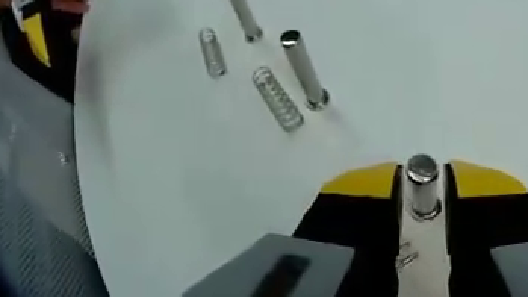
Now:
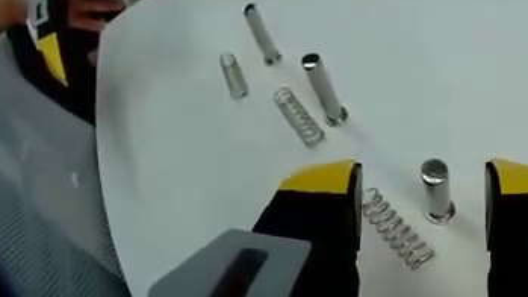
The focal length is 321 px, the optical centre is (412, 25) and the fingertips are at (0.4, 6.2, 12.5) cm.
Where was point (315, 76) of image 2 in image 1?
[295, 55]
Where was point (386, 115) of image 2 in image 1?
[370, 100]
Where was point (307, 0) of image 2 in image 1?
out of view
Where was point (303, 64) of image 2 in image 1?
[282, 41]
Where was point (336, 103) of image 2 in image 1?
[317, 85]
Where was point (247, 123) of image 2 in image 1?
[224, 103]
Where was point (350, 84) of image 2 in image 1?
[330, 64]
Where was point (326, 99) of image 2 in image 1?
[306, 80]
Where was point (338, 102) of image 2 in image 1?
[318, 83]
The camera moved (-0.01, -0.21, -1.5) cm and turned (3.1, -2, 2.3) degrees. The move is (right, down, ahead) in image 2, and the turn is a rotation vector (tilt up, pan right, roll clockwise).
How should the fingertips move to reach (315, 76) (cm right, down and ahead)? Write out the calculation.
Same point in image 1: (295, 55)
Lens distortion: small
With the camera's turn undone = (295, 55) rotated by (-3.1, 2, -2.3) degrees = (308, 77)
Shift in x = 308 - 315 = -7 px, too small to triangulate
Depth by eye ~ 18.2 cm
Right of the camera ~ -5.7 cm
Down from the camera ~ 3.0 cm
From the fingertips = (right, down, depth) - fingertips = (-5.7, 3.0, 18.2) - (0.4, 6.2, 12.5) = (-6.1, -3.2, 5.7) cm
Between the fingers? no
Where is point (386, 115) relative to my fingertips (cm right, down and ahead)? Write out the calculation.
Same point in image 1: (370, 100)
Lens distortion: small
With the camera's turn undone = (370, 100) rotated by (-3.1, 2, -2.3) degrees = (384, 120)
Shift in y = 120 - 115 = 5 px, too small to triangulate
Depth by eye ~ 21.1 cm
Right of the camera ~ -1.8 cm
Down from the camera ~ 6.1 cm
From the fingertips = (right, down, depth) - fingertips = (-1.8, 6.1, 21.1) - (0.4, 6.2, 12.5) = (-2.2, -0.1, 8.6) cm
Between the fingers? no
